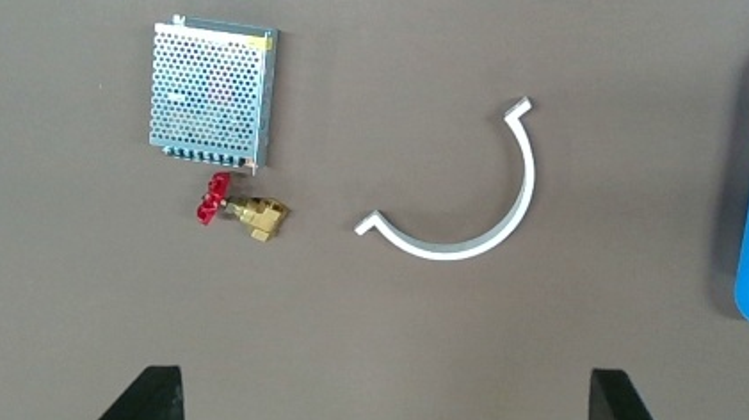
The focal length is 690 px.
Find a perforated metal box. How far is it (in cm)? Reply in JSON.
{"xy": [212, 84], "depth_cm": 60.8}
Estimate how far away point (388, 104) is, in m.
0.637
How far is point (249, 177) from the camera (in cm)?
65.9
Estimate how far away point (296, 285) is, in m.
0.679
